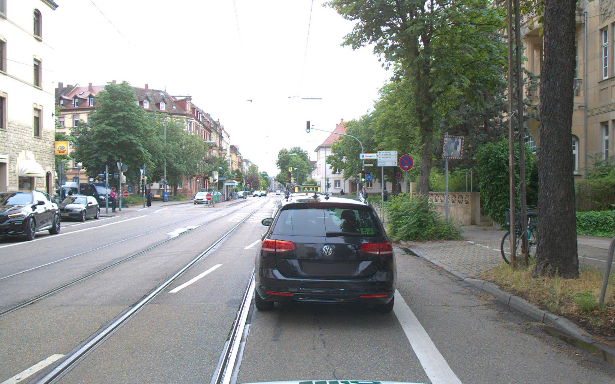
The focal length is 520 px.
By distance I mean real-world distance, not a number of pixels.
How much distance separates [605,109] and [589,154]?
2072mm

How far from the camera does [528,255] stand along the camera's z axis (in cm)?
1014

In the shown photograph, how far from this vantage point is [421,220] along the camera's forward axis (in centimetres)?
1750

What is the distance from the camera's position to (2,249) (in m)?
14.8

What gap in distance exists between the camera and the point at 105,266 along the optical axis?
11.0 meters

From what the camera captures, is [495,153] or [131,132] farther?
[131,132]

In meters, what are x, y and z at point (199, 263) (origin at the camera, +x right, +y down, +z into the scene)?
(-2.40, 1.52, 11.03)

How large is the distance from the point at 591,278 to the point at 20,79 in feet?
123

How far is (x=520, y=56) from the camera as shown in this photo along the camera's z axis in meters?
9.46

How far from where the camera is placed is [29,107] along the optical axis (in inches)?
1434

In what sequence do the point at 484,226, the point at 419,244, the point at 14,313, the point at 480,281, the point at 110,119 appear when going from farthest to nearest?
the point at 110,119 → the point at 484,226 → the point at 419,244 → the point at 480,281 → the point at 14,313

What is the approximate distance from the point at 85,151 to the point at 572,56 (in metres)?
63.6

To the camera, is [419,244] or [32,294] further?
[419,244]

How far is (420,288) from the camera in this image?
28.2 ft

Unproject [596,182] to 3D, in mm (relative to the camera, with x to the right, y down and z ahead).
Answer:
(11376, -227, 20740)

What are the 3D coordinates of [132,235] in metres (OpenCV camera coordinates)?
(-6.47, 1.60, 18.59)

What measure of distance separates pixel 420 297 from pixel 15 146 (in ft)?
113

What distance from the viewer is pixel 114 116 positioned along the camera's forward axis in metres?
56.7

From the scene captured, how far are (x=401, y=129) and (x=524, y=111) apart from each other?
35.6 m

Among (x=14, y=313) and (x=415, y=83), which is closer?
(x=14, y=313)

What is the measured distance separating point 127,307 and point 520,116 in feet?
24.0

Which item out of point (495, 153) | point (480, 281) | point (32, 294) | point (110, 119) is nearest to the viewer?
point (32, 294)

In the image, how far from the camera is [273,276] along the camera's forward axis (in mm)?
5902
